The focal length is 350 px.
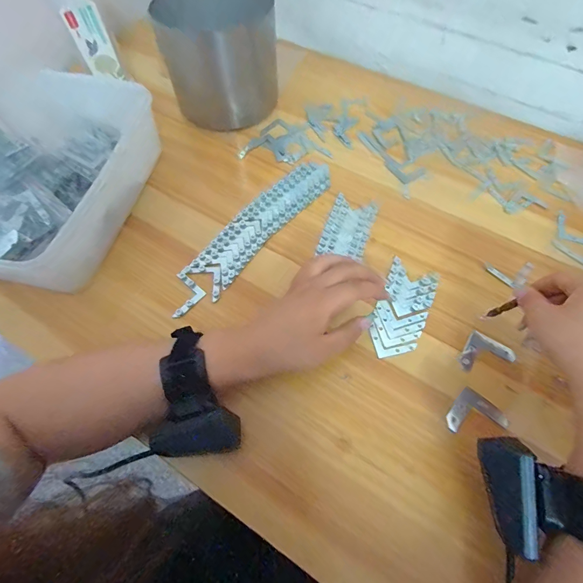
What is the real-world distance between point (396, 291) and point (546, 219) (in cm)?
20.2

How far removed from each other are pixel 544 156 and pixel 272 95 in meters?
0.372

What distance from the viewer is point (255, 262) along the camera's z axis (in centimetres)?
39.9

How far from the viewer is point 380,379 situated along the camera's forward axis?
33.6 cm

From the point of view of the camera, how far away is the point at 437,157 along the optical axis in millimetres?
467

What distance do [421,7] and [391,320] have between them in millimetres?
435

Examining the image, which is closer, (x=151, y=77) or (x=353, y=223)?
(x=353, y=223)

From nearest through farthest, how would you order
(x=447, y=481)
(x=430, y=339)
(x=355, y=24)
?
(x=447, y=481) < (x=430, y=339) < (x=355, y=24)

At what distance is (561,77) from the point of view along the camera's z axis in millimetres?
442

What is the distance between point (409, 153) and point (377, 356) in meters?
0.288

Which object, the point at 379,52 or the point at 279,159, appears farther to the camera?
the point at 379,52

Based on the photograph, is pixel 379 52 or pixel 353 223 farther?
pixel 379 52

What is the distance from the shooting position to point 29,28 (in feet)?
1.593

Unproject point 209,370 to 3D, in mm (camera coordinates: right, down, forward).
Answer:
(-68, 66, 290)

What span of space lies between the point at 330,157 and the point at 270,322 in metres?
0.281

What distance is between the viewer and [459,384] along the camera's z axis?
332mm

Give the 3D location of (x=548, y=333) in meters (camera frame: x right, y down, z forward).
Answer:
(0.188, 0.030, 0.255)

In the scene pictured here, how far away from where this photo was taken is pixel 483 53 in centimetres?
47.8

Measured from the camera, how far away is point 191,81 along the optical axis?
18.63 inches

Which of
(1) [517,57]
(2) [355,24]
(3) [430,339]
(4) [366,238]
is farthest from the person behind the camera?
(2) [355,24]

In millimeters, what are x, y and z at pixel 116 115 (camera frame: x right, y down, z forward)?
(-206, -208, 411)

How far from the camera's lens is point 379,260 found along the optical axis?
1.325 feet

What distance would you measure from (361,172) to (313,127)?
0.109 meters
